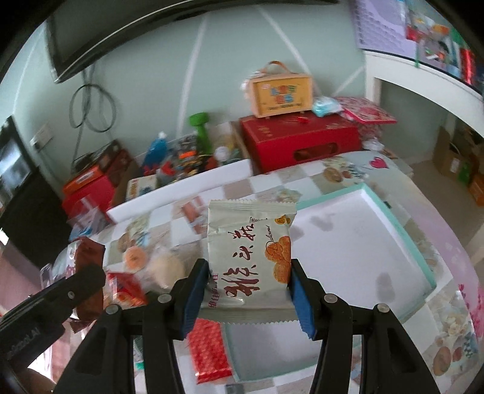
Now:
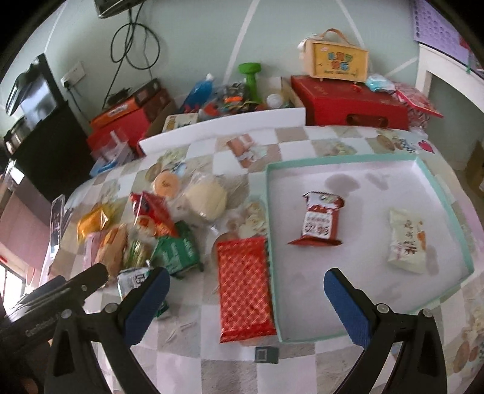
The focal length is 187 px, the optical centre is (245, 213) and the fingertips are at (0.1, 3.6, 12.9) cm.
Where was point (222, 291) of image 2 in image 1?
[191, 345]
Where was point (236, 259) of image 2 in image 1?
[197, 320]
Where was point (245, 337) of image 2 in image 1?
[214, 378]
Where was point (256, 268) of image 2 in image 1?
[213, 326]
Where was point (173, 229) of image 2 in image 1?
[145, 299]
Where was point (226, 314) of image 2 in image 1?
[197, 362]
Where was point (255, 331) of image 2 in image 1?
[220, 373]
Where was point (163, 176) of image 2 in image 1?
[131, 251]
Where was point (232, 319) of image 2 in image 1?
[202, 366]
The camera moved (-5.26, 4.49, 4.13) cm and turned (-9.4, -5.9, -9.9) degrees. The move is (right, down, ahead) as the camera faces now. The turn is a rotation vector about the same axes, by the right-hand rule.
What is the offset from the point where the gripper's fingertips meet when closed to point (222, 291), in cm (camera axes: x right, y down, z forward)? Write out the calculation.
In image 1: (191, 345)
Lens distortion: too large to triangulate
Depth by eye ≈ 19.0 cm
Right of the camera ≈ -2.5 cm
Down from the camera ≈ 8.4 cm
Offset = (right, down, depth) - fingertips = (-2.5, 8.4, 19.0) - (0.1, 3.6, 12.9) = (-2.6, 4.8, 6.1) cm
If I closed now, would that point be between the fingertips? no
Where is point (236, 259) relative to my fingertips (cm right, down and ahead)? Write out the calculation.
In image 1: (197, 320)
Lens distortion: too large to triangulate
Depth by eye ≈ 21.0 cm
Right of the camera = (x - centre x) × depth / focal length = (236 - 245) × 21.0 / 187 = -1.0 cm
Down from the camera = (y - centre y) × depth / focal length = (259 - 213) × 21.0 / 187 = 5.2 cm
Offset = (right, down, depth) - fingertips = (-1.0, 5.2, 21.0) - (0.1, 3.6, 12.9) = (-1.1, 1.6, 8.1) cm
If I closed now, would that point be between the fingertips? no
